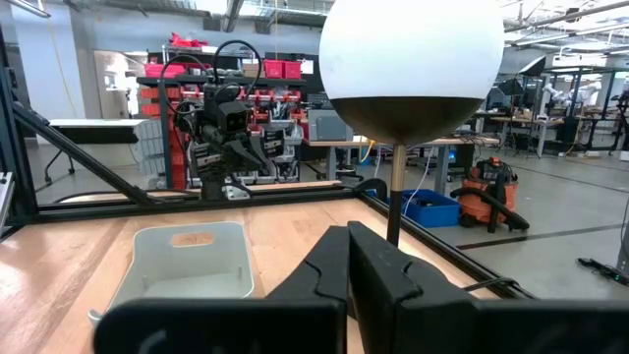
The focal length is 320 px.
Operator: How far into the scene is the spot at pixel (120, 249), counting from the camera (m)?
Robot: 0.535
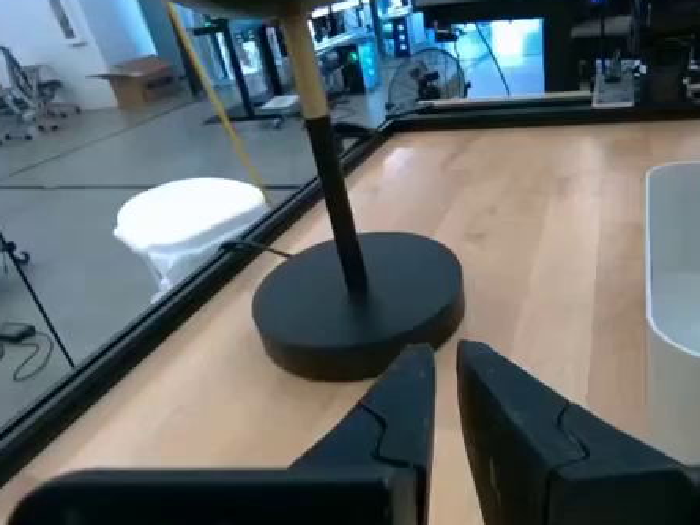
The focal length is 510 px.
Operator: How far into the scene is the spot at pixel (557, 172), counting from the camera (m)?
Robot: 0.531
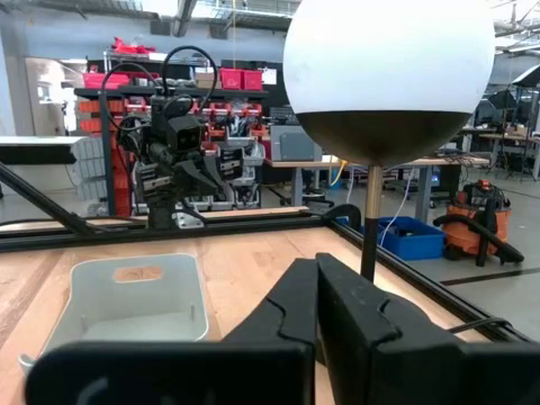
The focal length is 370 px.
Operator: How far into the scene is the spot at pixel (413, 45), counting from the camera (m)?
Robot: 0.288
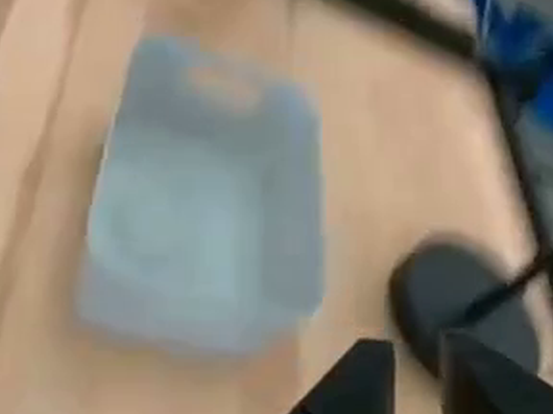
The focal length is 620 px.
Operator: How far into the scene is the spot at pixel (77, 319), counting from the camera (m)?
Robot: 0.378
